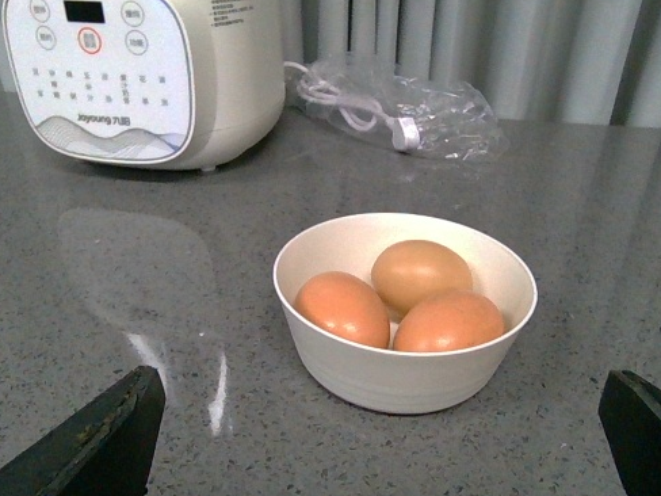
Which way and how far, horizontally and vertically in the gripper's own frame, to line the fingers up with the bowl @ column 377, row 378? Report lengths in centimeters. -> Go 1.1 cm to the right and 8.0 cm down.
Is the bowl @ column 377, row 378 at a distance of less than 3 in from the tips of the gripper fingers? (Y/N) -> N
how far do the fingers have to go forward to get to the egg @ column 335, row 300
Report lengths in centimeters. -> Roughly 12.4 cm ahead of the tips.
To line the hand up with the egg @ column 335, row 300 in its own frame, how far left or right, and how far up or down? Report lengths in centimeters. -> The sideways and vertical offset from the gripper's axis to the egg @ column 335, row 300 is 0.5 cm to the left and 6.5 cm down.
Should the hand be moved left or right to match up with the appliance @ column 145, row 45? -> That's left.
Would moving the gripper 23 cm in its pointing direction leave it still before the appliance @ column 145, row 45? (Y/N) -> Y
